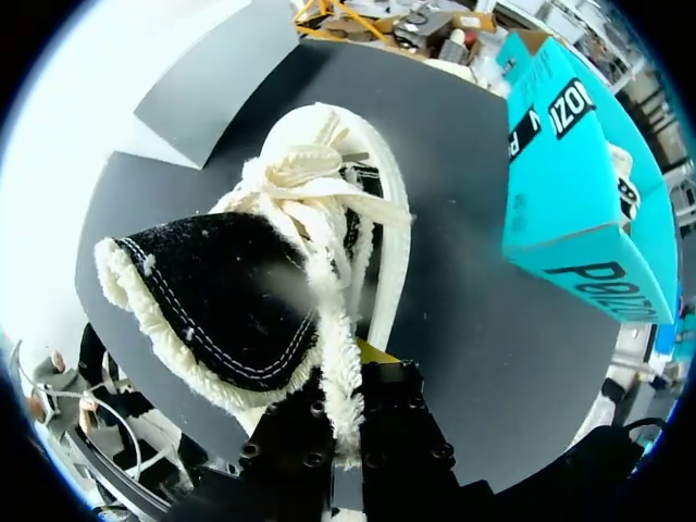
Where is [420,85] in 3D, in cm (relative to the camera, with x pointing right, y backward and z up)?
(10.2, -24.7, 24.4)

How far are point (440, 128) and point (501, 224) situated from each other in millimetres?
137

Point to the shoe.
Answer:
[246, 288]

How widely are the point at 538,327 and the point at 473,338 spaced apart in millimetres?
102

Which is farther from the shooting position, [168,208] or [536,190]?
[168,208]

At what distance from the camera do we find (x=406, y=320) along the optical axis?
21.2 centimetres

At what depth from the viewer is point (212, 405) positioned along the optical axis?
0.682ft

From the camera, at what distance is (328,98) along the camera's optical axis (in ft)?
0.818

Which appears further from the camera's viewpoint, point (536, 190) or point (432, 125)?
point (432, 125)

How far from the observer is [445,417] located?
7.66 inches

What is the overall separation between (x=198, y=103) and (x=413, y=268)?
0.309 metres

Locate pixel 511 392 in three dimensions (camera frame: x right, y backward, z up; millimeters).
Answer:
(200, -191, -165)

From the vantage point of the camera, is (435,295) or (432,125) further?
(432,125)

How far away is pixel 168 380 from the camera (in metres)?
0.214

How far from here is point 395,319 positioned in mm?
213

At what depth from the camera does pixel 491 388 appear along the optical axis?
0.640ft

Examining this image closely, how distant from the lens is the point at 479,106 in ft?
0.785

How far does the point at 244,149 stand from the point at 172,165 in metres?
0.137
